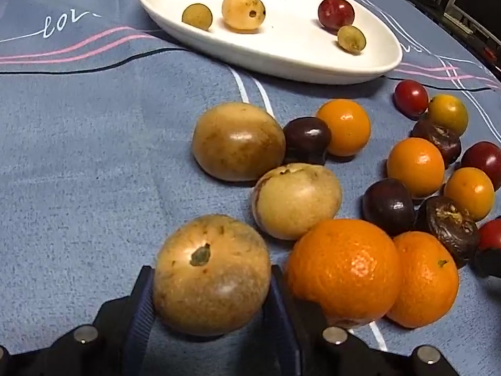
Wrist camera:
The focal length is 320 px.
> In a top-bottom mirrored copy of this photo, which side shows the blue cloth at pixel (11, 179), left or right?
Left
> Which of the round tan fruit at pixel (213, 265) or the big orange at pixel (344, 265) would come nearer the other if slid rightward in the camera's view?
The round tan fruit
